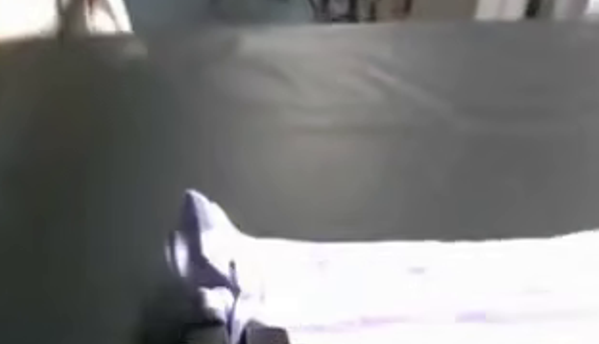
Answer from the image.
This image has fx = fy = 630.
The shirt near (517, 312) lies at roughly 290 mm from the camera.
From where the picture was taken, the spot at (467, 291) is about 293 mm away.
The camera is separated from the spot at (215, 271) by 265 mm.
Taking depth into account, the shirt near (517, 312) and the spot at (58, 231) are 225 mm apart.
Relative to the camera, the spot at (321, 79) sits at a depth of 496 mm.
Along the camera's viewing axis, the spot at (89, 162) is 378 mm out.
